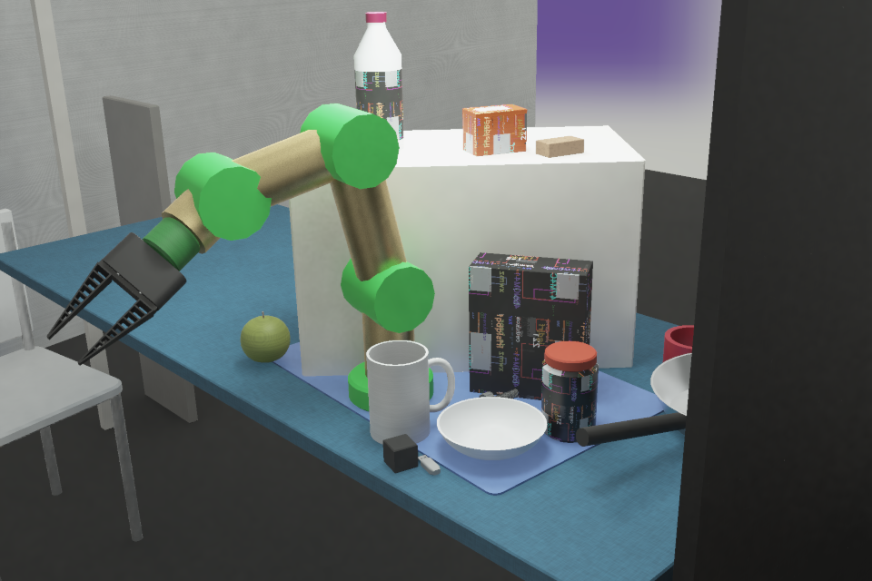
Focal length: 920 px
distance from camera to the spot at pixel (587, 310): 1.25 meters
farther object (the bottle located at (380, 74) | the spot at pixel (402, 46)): the spot at pixel (402, 46)
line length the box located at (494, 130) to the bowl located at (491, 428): 0.43 meters
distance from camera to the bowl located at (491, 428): 1.22 meters
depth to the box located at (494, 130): 1.33 meters
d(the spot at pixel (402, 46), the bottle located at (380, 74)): 3.88 meters
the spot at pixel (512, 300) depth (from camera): 1.26 meters
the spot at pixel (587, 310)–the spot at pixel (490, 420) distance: 0.20 meters
